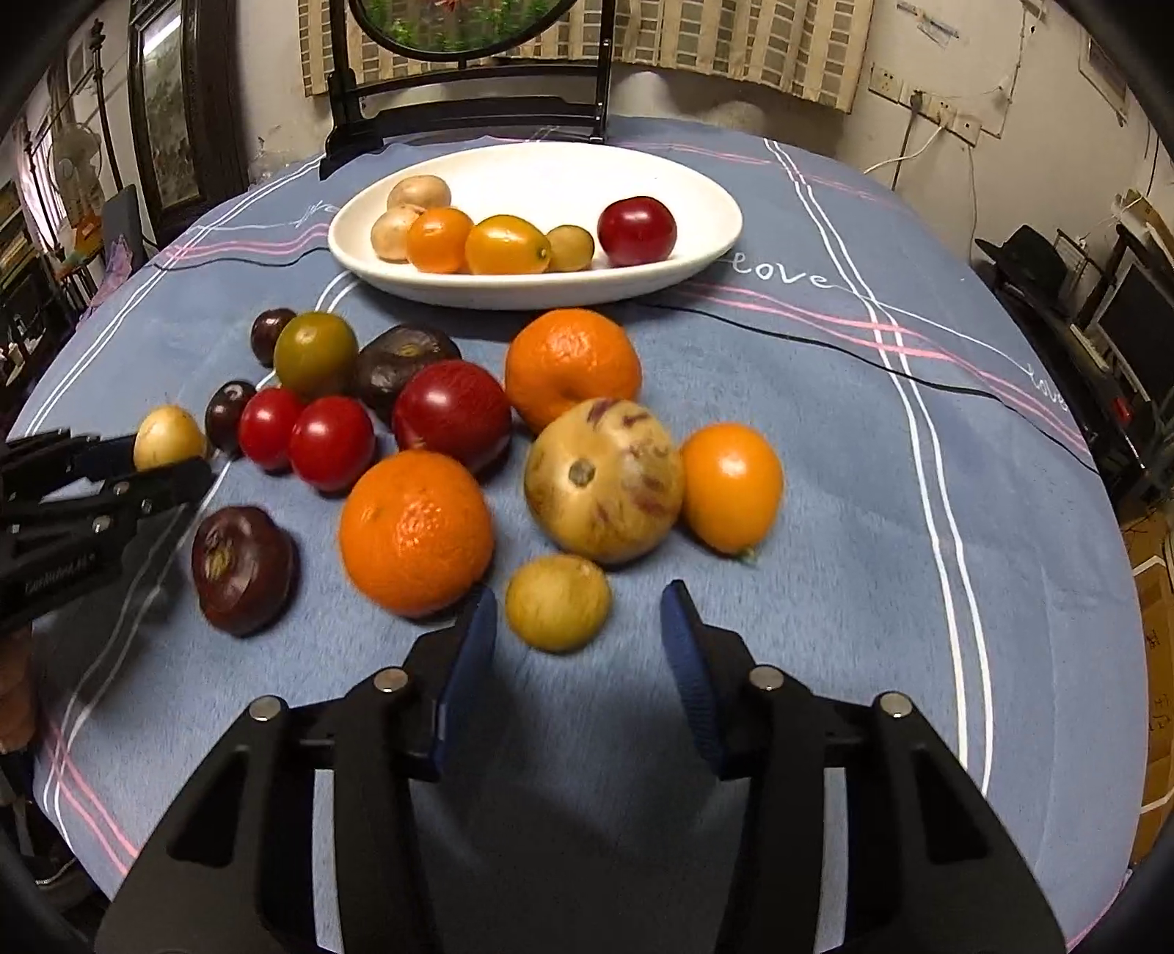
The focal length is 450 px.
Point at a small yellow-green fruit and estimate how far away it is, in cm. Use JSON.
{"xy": [558, 604], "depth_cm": 10.4}
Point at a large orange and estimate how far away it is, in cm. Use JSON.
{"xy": [415, 533], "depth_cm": 10.3}
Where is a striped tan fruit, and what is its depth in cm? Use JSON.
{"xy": [602, 481], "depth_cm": 11.4}
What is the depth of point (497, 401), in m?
0.134
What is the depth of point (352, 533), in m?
0.105
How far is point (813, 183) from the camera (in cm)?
36.2
